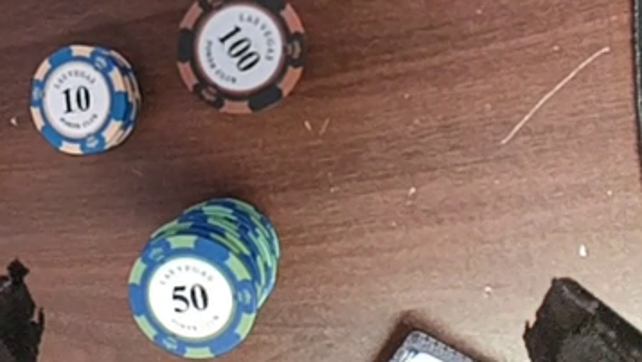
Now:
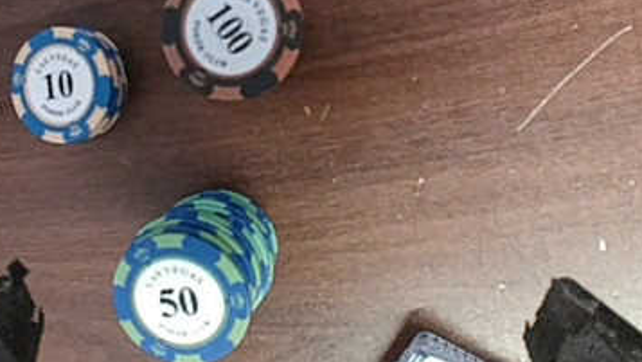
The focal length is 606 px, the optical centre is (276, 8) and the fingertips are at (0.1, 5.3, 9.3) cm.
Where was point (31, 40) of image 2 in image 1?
[50, 57]
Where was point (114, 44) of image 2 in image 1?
[127, 62]
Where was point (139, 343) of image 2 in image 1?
[152, 337]
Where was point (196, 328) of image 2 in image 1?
[206, 323]
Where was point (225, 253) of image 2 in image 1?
[234, 252]
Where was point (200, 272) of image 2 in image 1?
[210, 270]
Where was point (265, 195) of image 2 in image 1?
[267, 203]
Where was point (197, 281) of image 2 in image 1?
[207, 278]
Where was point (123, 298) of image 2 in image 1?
[138, 295]
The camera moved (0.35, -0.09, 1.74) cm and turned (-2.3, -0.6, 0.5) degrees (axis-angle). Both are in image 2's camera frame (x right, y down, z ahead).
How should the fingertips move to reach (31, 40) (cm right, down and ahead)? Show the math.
In image 1: (50, 57)
Lens distortion: too large to triangulate
Depth by eye ≈ 20.1 cm
Right of the camera ≈ -8.6 cm
Down from the camera ≈ 1.1 cm
Offset = (right, down, depth) − fingertips = (-8.6, 1.1, 20.1) − (0.1, 5.3, 9.3) = (-8.7, -4.2, 10.8) cm
Is that point where the fingertips would close? no
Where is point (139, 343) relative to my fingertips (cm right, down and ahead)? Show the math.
In image 1: (152, 337)
Lens distortion: large, but it mostly cancels out here
Without the rotation = (152, 337) rotated by (2.3, 0.6, -0.5) degrees = (164, 307)
Disparity in y = 307 − 343 = -36 px
Pixels from centre = 307 − 8 = 299 px
Depth = (focal length × move down − pixels from centre × move ahead) ÷ disparity = (606 × (-0.09) − 299 × 1.74) ÷ (-36) = (-54.54 − 520.26) ÷ (-36) = -574.8 ÷ (-36) = 16.0 cm
Right of the camera ≈ -4.1 cm
Down from the camera ≈ 10.0 cm
Offset = (right, down, depth) − fingertips = (-4.1, 10.0, 16.0) − (0.1, 5.3, 9.3) = (-4.2, 4.7, 6.7) cm
Is that point where the fingertips would close? no
